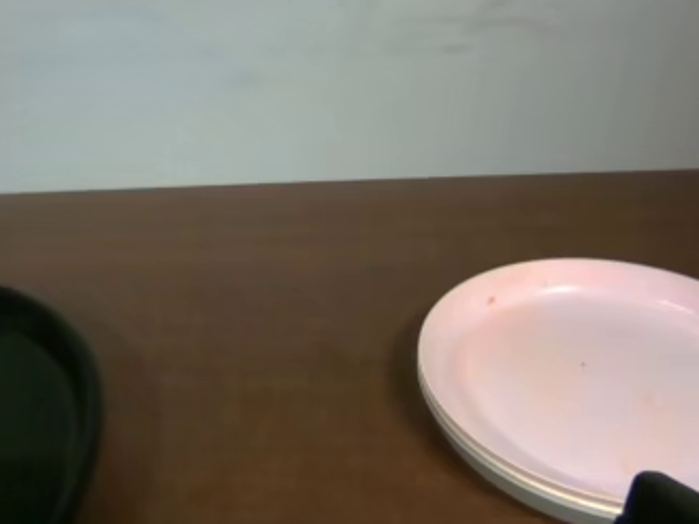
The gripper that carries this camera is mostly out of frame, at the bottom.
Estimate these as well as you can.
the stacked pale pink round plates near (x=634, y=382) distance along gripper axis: 22 cm
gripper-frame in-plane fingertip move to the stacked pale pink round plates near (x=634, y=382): 18 cm right and 14 cm down
